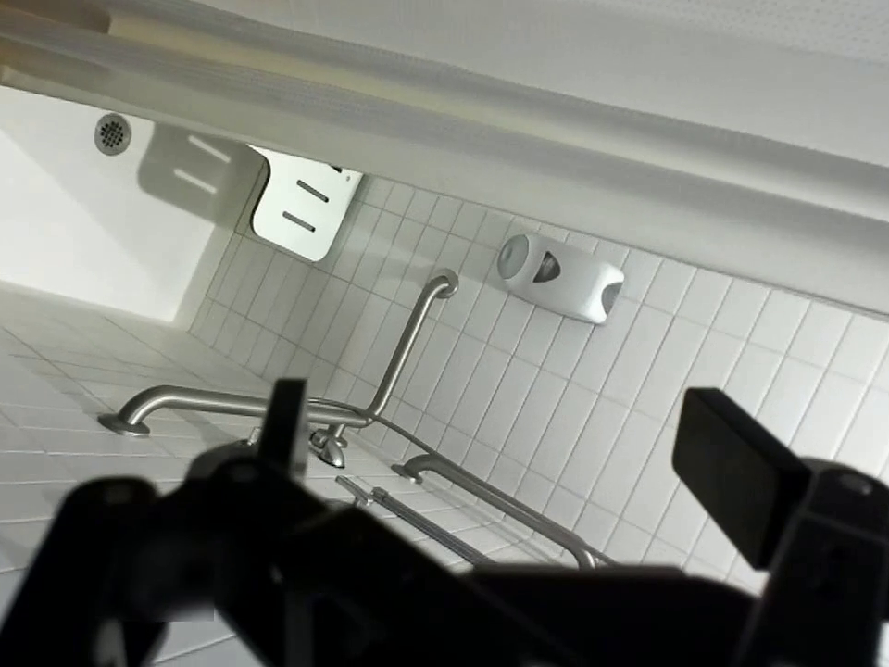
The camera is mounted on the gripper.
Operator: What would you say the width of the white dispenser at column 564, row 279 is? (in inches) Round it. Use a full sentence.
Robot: For the white dispenser at column 564, row 279, the width is 6 inches.
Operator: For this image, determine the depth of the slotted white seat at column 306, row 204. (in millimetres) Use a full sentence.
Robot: Relative to the camera, the slotted white seat at column 306, row 204 sits at a depth of 1709 millimetres.
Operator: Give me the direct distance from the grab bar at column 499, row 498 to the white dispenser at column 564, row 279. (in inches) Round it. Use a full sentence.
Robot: Going straight from the grab bar at column 499, row 498 to the white dispenser at column 564, row 279 covers 19 inches.
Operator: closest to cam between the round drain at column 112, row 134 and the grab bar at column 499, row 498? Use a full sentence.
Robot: Between the round drain at column 112, row 134 and the grab bar at column 499, row 498, the lens is nearest to the grab bar.
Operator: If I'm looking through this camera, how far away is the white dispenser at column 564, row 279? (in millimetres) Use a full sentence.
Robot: Along the camera's viewing axis, the white dispenser at column 564, row 279 is 1440 millimetres out.
